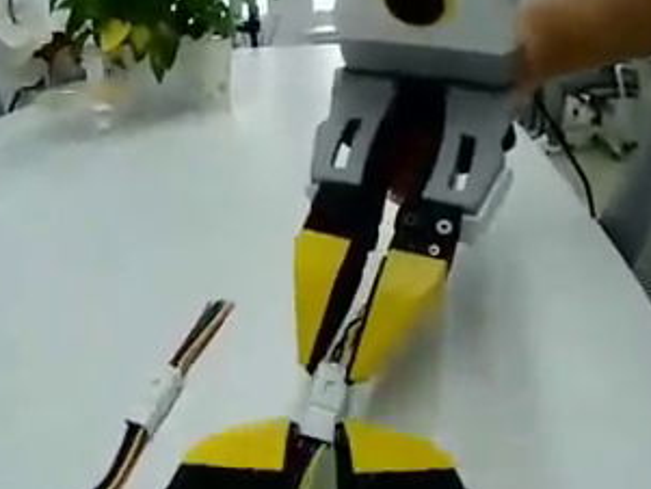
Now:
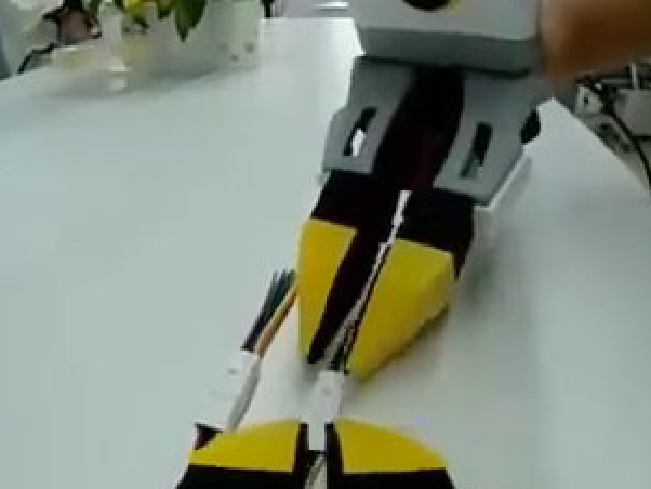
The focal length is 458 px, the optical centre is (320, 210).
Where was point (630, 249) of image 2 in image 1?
[552, 270]
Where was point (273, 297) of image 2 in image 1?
[205, 319]
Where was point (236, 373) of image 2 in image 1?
[159, 383]
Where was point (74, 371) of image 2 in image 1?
[44, 382]
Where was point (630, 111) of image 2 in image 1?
[618, 120]
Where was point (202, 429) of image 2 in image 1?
[130, 428]
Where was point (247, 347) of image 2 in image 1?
[173, 362]
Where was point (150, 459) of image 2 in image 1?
[95, 448]
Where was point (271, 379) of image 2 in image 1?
[194, 389]
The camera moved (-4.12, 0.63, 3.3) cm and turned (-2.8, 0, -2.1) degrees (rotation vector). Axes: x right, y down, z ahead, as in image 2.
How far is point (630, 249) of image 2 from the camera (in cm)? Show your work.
Match in image 1: (552, 270)
Lens distortion: too large to triangulate
Depth by eye: about 22.5 cm
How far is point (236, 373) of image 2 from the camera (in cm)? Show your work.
Match in image 1: (159, 383)
Lens distortion: too large to triangulate
Depth by eye: about 15.3 cm
